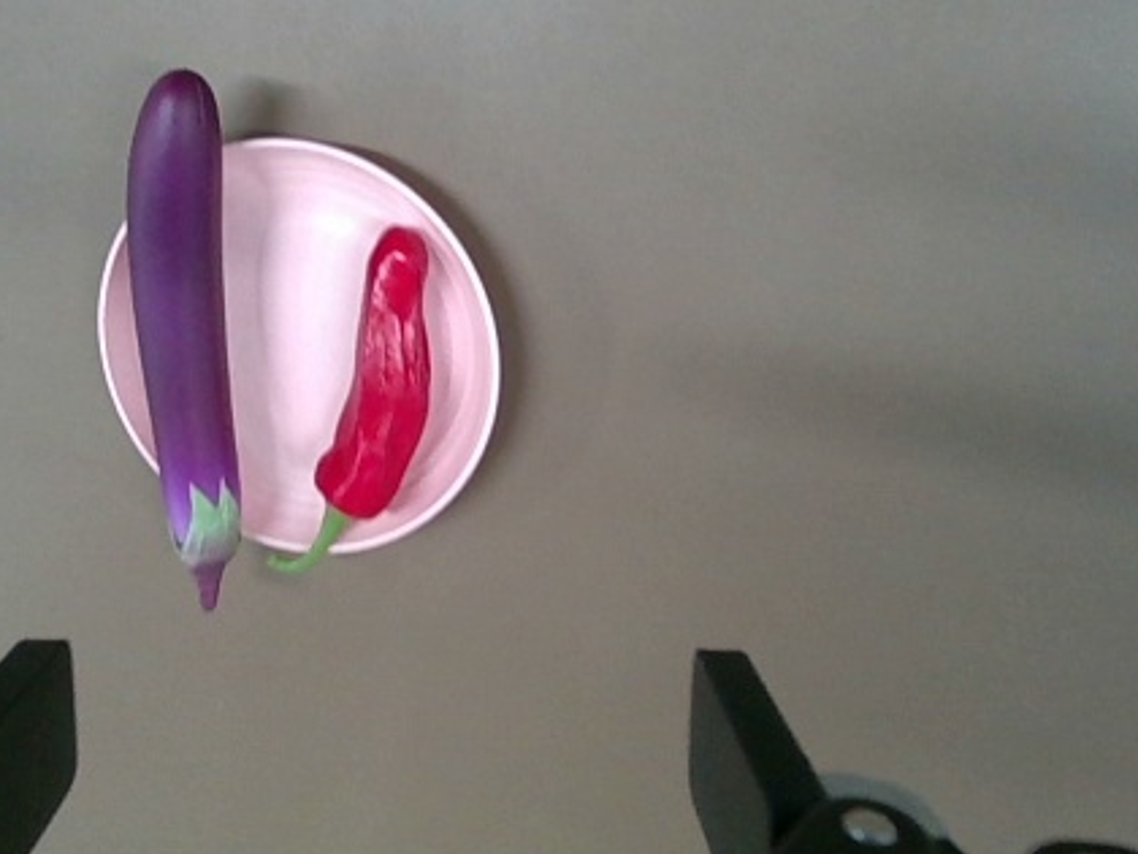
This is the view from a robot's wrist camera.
If the red chili pepper at pixel (383, 413) were pulled directly toward the purple eggplant at pixel (174, 153), would it move to the right or left in the image?
A: right
B: left
B
Suppose the red chili pepper at pixel (383, 413) and the purple eggplant at pixel (174, 153) switched positions. On which side of the purple eggplant at pixel (174, 153) would the red chili pepper at pixel (383, 413) then be, right or left?
A: right
B: left
B
Viewing this photo on a small screen that starts at the top and scrolls down, which of the red chili pepper at pixel (383, 413) or the purple eggplant at pixel (174, 153) comes into view last?
A: the purple eggplant
B: the red chili pepper
B
To hold on to the pink plate at pixel (312, 207) for as long as possible while panning, which way should the camera go, right or left?
A: left
B: right
A
Suppose a camera move to centre the pink plate at pixel (312, 207) is too large. Which side of centre will the pink plate at pixel (312, 207) end up on, left or right?
A: left
B: right
B
